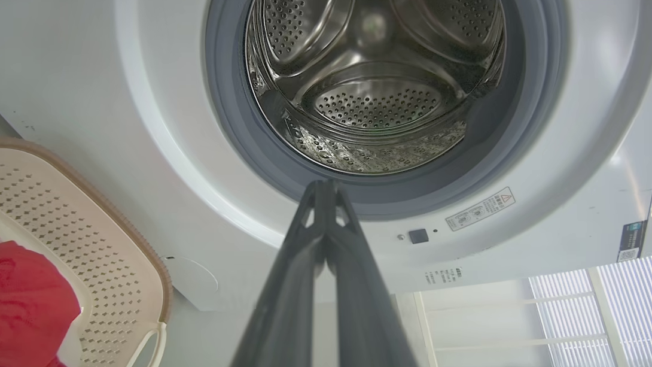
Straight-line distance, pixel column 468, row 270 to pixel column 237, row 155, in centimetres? My estimate is 33.7 cm.
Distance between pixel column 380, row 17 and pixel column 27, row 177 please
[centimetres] They're about 60.5 cm apart.
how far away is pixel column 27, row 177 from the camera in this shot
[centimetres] The depth is 33.3 cm.
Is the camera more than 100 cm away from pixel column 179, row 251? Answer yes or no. no
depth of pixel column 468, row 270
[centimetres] 39.4 cm from the camera.
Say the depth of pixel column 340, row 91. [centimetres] 68.6 cm, roughly.
